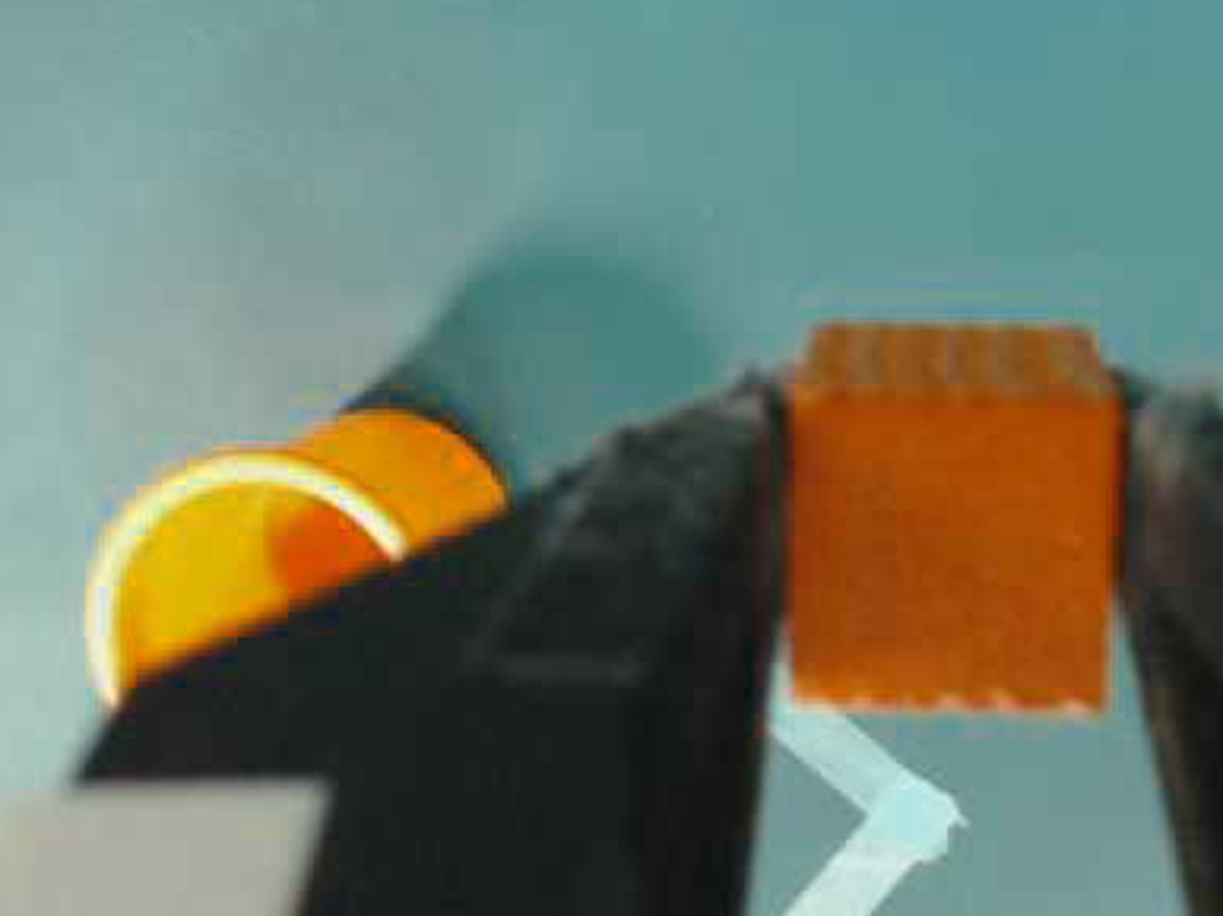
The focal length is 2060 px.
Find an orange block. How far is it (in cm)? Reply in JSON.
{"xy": [958, 553], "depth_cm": 13.4}
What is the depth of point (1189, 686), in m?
0.121
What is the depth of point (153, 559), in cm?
31.0
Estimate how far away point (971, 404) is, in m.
0.132
